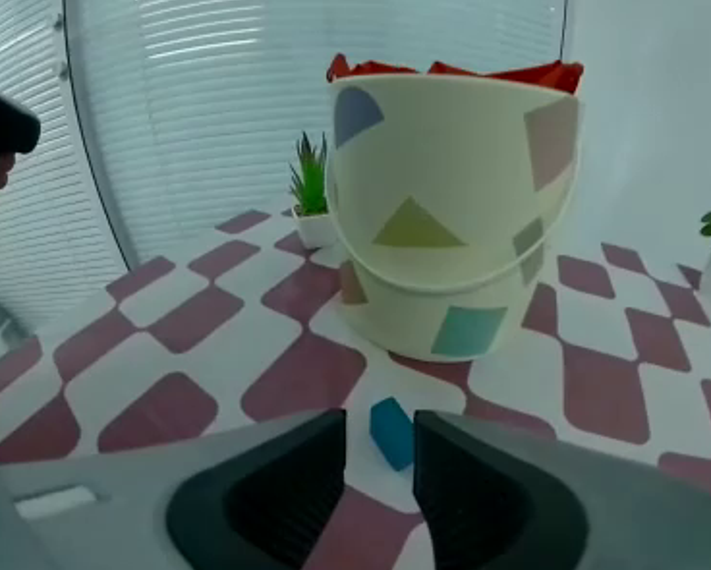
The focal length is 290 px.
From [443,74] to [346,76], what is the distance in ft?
0.385

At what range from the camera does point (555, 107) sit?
11.2 centimetres

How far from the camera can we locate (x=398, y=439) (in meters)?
0.146

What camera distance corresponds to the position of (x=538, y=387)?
0.186 meters

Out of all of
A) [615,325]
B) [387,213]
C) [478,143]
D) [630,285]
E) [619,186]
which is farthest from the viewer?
[619,186]

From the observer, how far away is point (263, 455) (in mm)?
74

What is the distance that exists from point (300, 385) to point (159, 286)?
0.716 ft

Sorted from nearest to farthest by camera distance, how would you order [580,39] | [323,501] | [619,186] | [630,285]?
[323,501] → [630,285] → [580,39] → [619,186]

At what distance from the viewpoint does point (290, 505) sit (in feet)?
0.256

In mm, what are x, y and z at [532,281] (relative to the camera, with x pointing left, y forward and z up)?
(-125, 185, 2)

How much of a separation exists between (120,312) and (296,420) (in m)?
0.280

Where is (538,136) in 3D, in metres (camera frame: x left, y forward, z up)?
(-0.090, 0.119, 0.074)

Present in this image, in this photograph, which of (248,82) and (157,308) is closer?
(157,308)

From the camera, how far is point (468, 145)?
0.124m

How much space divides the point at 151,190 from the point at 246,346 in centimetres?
56.8

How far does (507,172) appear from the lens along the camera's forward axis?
129 millimetres

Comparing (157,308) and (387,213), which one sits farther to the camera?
(157,308)

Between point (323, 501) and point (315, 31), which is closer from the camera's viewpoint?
point (323, 501)

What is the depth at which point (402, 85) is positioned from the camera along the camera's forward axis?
4.74 inches

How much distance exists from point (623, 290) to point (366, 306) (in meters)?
0.313

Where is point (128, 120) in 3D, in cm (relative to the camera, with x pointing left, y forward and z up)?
(48.4, 48.4, 33.6)

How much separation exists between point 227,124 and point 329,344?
534 mm

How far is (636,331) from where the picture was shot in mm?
215
